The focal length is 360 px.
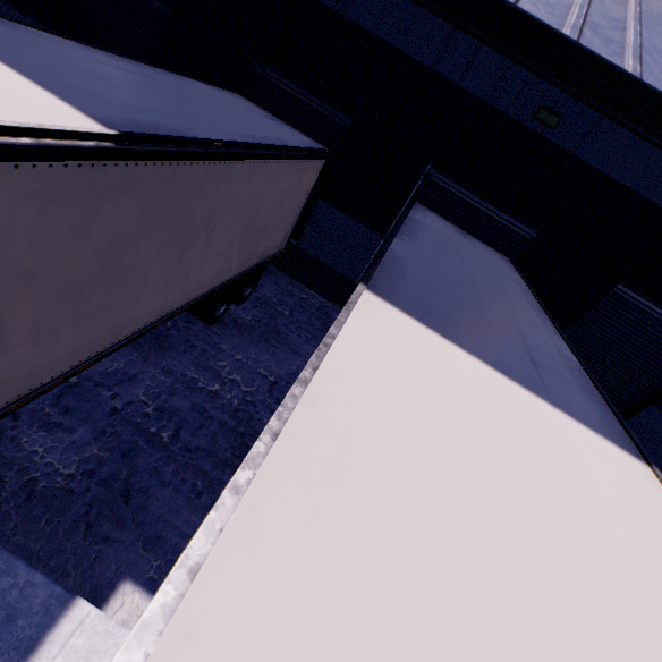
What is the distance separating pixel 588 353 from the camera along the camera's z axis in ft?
31.3

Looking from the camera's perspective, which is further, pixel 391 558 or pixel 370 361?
pixel 370 361

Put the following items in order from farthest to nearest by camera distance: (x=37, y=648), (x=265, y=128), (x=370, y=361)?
(x=265, y=128)
(x=37, y=648)
(x=370, y=361)

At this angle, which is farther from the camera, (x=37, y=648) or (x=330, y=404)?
(x=37, y=648)

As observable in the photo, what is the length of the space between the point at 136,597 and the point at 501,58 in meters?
10.4

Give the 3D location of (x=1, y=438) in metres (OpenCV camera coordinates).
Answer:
(-4.24, 1.38, 4.54)

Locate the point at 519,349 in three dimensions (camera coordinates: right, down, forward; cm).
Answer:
(185, 18, 362)

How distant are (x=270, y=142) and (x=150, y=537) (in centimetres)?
598

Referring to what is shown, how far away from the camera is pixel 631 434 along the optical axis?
320 cm

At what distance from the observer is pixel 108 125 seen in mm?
2984

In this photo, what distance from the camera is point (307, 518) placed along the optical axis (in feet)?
3.78

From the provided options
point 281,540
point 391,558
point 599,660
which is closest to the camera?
point 281,540

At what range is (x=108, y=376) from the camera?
5.91 meters

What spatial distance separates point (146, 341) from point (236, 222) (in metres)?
2.93

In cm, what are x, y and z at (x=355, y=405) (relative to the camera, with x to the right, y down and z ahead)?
(11, 35, 171)

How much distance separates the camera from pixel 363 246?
9.78 metres

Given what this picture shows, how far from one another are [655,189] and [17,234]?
10.2 meters

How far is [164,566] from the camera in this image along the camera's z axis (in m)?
4.38

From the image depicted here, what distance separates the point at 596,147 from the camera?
737 cm

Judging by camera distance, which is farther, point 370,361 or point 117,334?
point 117,334

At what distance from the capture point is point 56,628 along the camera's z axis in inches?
127

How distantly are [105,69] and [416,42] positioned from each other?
19.7 ft

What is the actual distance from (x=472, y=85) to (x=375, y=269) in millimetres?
6547
